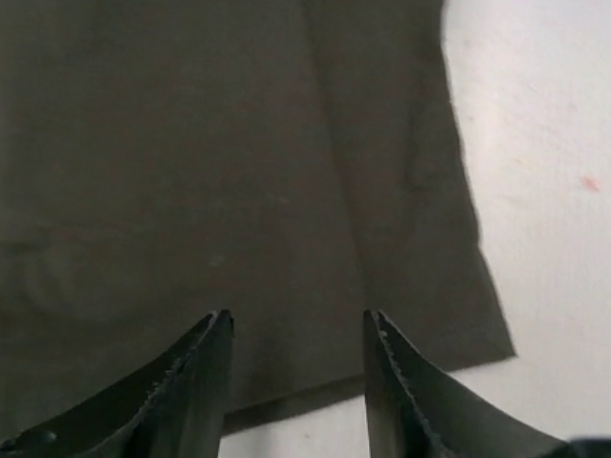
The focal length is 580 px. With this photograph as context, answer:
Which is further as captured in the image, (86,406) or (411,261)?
(411,261)

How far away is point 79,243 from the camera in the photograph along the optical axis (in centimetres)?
22.8

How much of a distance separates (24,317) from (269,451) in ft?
0.353

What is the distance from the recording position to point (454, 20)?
0.846 feet

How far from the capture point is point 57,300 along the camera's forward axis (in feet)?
0.734

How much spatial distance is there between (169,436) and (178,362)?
0.023 metres

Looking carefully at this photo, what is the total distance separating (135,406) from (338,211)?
0.165m

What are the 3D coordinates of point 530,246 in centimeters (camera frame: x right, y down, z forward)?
(9.9, 0.8, 25.0)

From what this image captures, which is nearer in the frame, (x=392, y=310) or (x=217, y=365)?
(x=217, y=365)

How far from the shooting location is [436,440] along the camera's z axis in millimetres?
70

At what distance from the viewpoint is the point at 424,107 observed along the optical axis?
0.251m

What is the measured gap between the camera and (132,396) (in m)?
0.090

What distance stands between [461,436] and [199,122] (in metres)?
0.193

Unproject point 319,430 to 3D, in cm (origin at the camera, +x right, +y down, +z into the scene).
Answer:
(0.6, 8.2, 23.5)

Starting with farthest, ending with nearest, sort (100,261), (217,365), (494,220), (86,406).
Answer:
1. (494,220)
2. (100,261)
3. (217,365)
4. (86,406)

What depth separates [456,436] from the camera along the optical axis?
0.073 meters

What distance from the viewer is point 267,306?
23.4 cm

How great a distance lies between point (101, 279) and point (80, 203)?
0.102 feet

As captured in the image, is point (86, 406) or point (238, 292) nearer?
point (86, 406)

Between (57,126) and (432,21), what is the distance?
0.544ft

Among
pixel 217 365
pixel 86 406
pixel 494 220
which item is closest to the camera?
pixel 86 406

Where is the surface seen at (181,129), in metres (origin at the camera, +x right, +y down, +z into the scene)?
(-0.051, -0.041, 0.239)

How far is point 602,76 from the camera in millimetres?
260
